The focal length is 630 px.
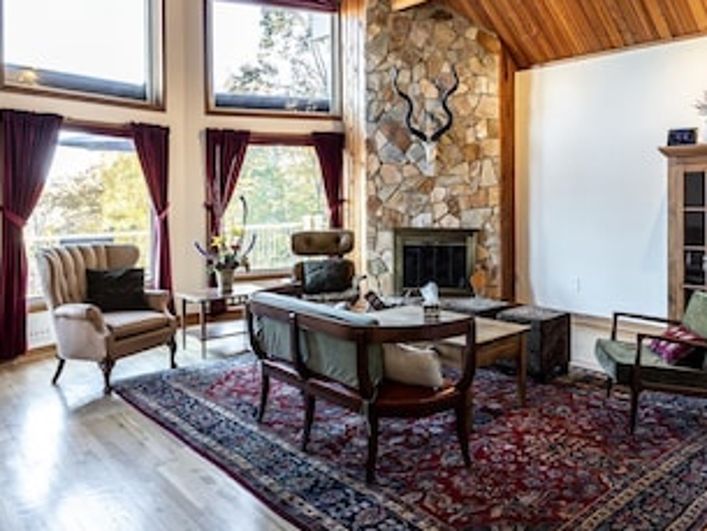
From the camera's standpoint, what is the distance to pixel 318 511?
120 inches

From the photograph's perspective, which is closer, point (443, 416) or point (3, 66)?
point (443, 416)

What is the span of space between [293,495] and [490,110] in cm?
515

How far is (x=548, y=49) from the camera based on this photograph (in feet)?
21.7

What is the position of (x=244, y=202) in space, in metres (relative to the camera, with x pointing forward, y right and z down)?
(7.26, -1.14, -0.73)

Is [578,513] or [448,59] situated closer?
[578,513]

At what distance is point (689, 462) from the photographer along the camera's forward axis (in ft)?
10.5

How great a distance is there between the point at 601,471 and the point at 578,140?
431 cm

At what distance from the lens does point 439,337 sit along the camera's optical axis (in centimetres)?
319

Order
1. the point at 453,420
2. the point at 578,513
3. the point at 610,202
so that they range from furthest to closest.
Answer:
1. the point at 610,202
2. the point at 453,420
3. the point at 578,513

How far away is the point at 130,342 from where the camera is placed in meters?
5.14

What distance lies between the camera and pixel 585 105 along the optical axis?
640 cm

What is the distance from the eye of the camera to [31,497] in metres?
3.43

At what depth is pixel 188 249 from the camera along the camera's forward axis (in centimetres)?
688

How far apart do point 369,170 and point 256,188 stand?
1.29 meters

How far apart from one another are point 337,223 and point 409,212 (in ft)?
2.95

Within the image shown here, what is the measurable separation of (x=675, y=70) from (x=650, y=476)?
4.17m

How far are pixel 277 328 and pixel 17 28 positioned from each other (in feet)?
13.4

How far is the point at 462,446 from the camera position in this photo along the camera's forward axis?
3.32 meters

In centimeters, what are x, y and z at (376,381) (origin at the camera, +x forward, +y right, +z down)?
(322, 14, 55)

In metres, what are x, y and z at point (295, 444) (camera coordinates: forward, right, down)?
(3.81, -0.28, 0.98)

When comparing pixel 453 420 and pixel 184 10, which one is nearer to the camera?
pixel 453 420

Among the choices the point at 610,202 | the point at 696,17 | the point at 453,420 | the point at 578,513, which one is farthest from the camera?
the point at 610,202
